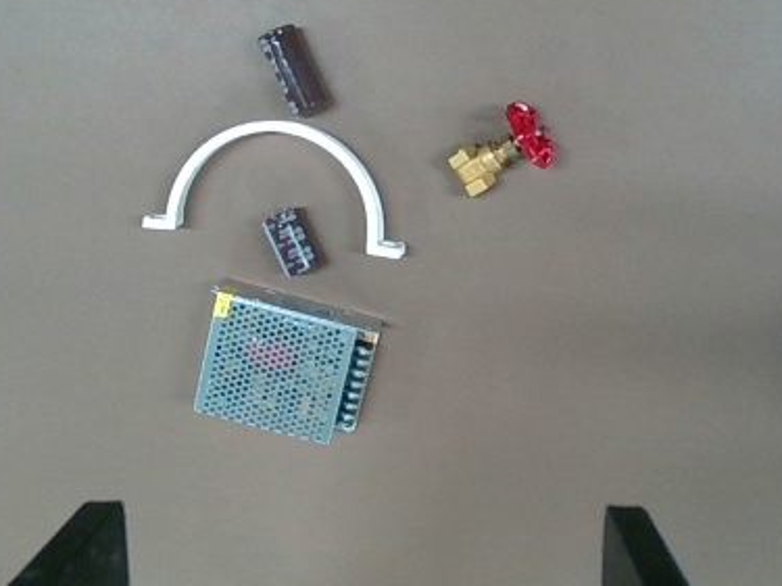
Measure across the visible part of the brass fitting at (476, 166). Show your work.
Actual span ≈ 4.3 cm
Edges: (462, 181), (503, 139)
Span in the image = √((503 − 462)² + (181 − 139)²) = 59 px
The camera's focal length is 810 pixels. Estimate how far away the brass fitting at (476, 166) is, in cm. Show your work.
Depth = focal length × actual span / span in the image = 810 × 4.3 / 59 = 59.0 cm
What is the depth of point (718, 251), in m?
0.623
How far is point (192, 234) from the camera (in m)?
0.637
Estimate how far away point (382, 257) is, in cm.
63.5
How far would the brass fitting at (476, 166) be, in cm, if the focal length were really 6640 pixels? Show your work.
Depth = focal length × actual span / span in the image = 6640 × 4.3 / 59 = 483.9 cm
